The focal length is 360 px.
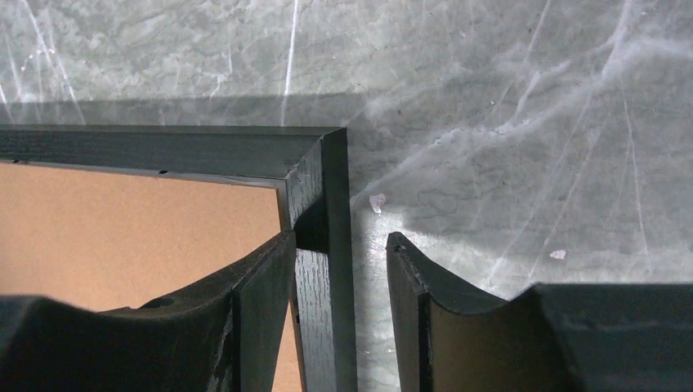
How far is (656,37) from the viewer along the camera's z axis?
0.110 metres

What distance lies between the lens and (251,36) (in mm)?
159

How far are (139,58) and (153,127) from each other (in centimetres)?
3.6

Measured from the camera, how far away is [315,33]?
14.8cm

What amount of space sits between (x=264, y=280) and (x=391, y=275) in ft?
0.157

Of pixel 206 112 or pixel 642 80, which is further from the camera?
pixel 206 112

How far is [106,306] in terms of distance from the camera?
0.766 feet

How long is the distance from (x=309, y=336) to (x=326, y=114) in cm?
10.3

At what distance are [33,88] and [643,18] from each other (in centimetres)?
31.4

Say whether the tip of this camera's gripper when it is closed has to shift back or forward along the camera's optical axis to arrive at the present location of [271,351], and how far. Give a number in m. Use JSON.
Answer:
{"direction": "back", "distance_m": 0.038}

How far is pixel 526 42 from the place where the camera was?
0.402 ft

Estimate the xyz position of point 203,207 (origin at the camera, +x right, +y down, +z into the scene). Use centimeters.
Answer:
(-7.2, 0.6, 17.1)

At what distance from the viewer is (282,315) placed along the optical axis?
0.128m

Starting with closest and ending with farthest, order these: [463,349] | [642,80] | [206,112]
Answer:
1. [463,349]
2. [642,80]
3. [206,112]

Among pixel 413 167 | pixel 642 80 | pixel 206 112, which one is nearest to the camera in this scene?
pixel 642 80

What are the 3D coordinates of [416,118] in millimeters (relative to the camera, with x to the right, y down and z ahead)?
(26, -31, 144)

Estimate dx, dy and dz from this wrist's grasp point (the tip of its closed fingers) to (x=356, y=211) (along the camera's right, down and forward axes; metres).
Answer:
(0.007, -0.010, 0.018)

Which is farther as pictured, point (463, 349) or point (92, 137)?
point (92, 137)

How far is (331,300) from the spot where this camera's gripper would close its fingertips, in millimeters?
29

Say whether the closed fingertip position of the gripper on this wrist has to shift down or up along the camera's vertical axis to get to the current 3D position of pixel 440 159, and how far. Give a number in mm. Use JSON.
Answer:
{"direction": "up", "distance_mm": 33}

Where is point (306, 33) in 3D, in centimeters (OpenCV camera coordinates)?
(-2.0, -6.8, 14.9)

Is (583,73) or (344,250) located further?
(344,250)

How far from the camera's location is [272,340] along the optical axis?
11.3 cm

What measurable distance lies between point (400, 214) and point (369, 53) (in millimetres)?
69

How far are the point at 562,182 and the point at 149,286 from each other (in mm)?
222

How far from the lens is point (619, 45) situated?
0.114 m

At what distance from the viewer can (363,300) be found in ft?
0.594
